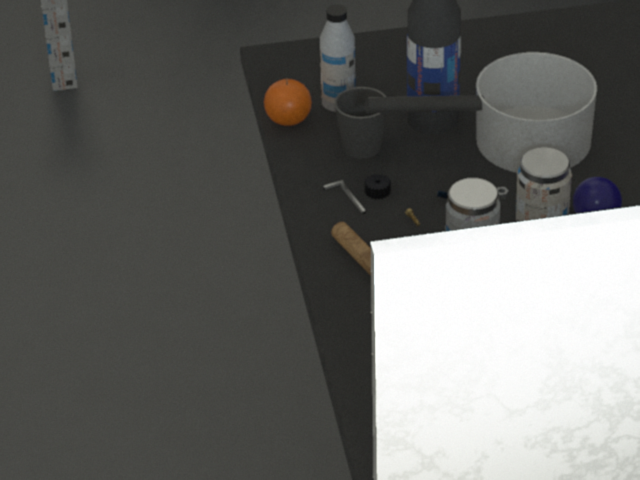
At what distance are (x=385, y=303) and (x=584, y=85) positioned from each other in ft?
3.318

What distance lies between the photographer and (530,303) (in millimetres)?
2037

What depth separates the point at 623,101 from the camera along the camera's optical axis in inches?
118.34

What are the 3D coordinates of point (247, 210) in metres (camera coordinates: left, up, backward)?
(0.138, 0.056, -3.866)

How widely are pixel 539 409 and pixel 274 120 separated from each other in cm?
94.8

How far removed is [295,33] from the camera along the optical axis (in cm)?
433.4

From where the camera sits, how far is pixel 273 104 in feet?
9.657

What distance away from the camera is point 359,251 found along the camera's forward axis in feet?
8.908

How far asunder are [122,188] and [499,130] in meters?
1.254

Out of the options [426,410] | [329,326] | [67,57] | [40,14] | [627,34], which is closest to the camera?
[426,410]

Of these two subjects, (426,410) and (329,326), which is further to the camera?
(329,326)

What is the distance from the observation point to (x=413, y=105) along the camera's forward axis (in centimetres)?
282.7

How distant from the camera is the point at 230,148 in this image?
4021 mm

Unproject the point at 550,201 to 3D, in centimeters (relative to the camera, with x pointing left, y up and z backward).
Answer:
(-31.0, 5.2, -272.7)

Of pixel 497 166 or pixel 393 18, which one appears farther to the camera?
pixel 393 18

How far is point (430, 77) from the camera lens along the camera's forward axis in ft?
9.487

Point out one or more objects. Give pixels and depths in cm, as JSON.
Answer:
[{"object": "gear", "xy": [377, 186], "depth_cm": 283.2}, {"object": "pot", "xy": [519, 97], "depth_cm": 298.5}]

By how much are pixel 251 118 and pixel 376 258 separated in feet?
7.084
